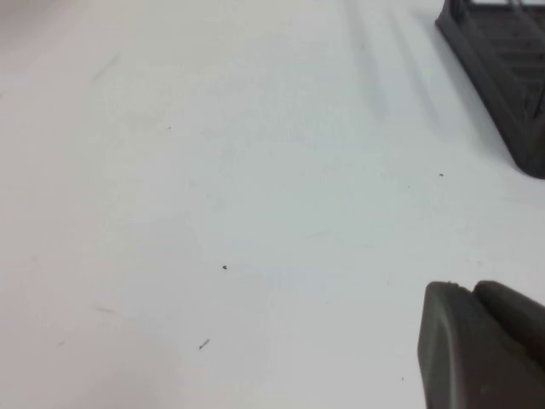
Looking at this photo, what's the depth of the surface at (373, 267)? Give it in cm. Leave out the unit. 25.4
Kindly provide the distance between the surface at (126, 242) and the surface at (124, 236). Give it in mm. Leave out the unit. 4
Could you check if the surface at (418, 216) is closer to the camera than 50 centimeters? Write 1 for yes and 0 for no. 1
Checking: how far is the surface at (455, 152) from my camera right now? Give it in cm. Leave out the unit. 32.1
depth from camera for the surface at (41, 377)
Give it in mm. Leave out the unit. 208
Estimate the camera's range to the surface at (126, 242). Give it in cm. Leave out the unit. 26.3
